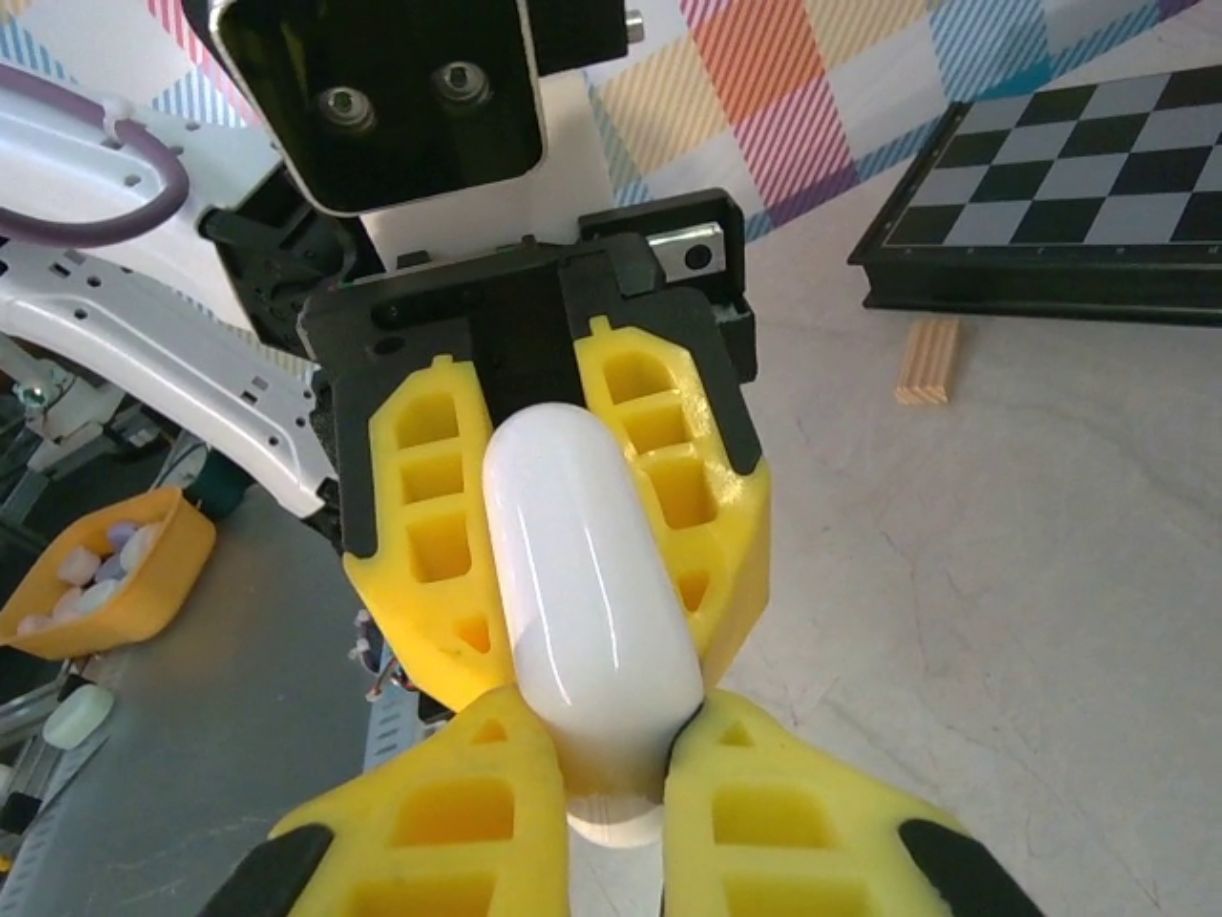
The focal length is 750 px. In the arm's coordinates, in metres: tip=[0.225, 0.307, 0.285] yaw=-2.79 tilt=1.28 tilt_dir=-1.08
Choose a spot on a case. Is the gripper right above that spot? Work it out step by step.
Case: at (583, 574)
Where the gripper would land: (614, 744)
Error right in the image ≈ 0.005 m, after correcting for the viewing angle (in raw pixels, the point is left of the landing spot)
Error up in the image ≈ 0.012 m
Image right, in the arm's axes = (cos(yaw), sin(yaw)) = (cos(-2.79), sin(-2.79)) = (-0.939, -0.344)
Image up, in the arm's axes = (-sin(yaw), cos(yaw)) = (0.344, -0.939)
Move = error right · image right + error up · image up = 0.005 · (-0.939, -0.344) + 0.012 · (0.344, -0.939) = (-0.001, -0.013) m
New position = tip + move = (0.225, 0.307) + (-0.001, -0.013) = (0.224, 0.294) m
Distance to move = √((-0.001)² + (-0.013)²) = 0.013 m
Lined up (within 0.02 m)? 0.013 < 0.02, so yes
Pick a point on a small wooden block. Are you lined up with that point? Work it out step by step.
Small wooden block: at (930, 360)
Where the gripper would land: (614, 744)
Error right in the image ≈ 0.095 m
Error up in the image ≈ 0.325 m
Image right, in the arm's axes = (cos(yaw), sin(yaw)) = (cos(-2.79), sin(-2.79)) = (-0.939, -0.344)
Image up, in the arm's axes = (-sin(yaw), cos(yaw)) = (0.344, -0.939)
Move = error right · image right + error up · image up = 0.095 · (-0.939, -0.344) + 0.325 · (0.344, -0.939) = (0.023, -0.338) m
New position = tip + move = (0.225, 0.307) + (0.023, -0.338) = (0.248, -0.031) m
Distance to move = √(0.023² + (-0.338)²) = 0.339 m
Lined up (within 0.02 m)? 0.339 ≥ 0.02, so no
